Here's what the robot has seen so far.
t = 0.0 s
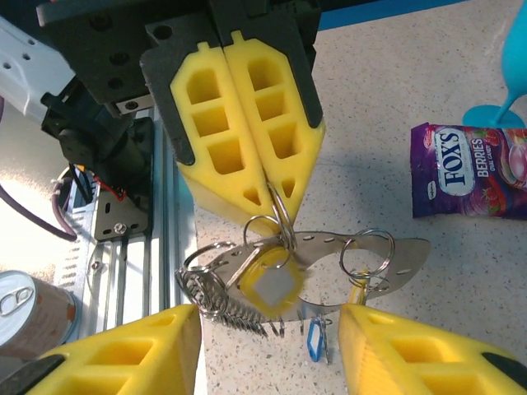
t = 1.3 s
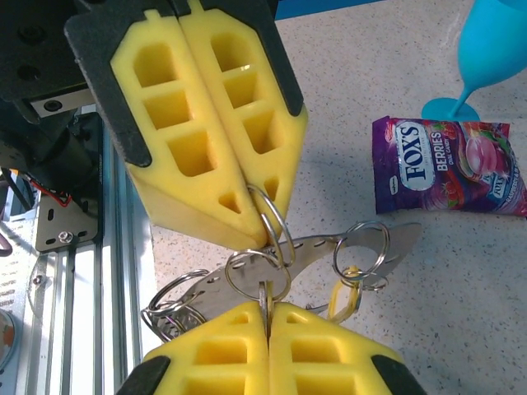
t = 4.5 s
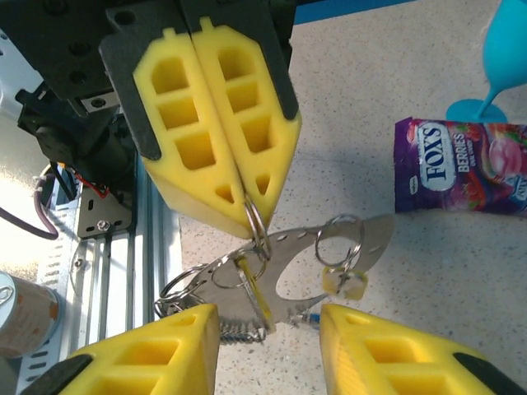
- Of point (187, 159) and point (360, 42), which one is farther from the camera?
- Point (360, 42).
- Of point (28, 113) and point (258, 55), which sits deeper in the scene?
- Point (28, 113).
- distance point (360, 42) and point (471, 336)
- 44.8 centimeters.
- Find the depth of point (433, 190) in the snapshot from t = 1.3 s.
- 34.6 centimeters.
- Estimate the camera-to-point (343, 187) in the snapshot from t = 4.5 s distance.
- 39.5 centimeters.
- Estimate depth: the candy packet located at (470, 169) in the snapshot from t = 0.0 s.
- 35.7 centimeters.
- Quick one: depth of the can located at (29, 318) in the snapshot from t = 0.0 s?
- 28.6 centimeters.
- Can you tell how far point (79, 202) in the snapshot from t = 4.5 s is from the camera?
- 42.0 centimeters.
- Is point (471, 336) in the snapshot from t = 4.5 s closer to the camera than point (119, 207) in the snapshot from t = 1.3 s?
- Yes.
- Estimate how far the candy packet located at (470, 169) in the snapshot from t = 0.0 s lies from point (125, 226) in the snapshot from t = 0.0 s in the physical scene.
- 40.6 centimeters.
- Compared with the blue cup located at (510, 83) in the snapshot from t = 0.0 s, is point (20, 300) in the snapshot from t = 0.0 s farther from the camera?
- No.
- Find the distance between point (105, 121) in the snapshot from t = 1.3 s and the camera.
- 7.5 centimeters.
